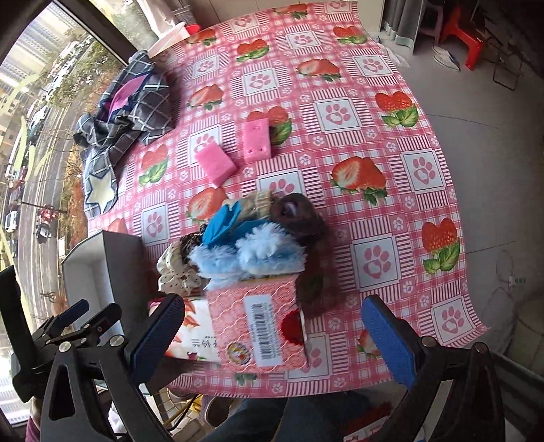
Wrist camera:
- distance camera to the spot at pixel (214,376) (millimeters): 290
- distance camera to the spot at pixel (330,344) (millimeters): 273
- distance camera to the spot at pixel (326,370) (millimeters): 252
- distance camera to the spot at pixel (187,64) (millimeters): 433
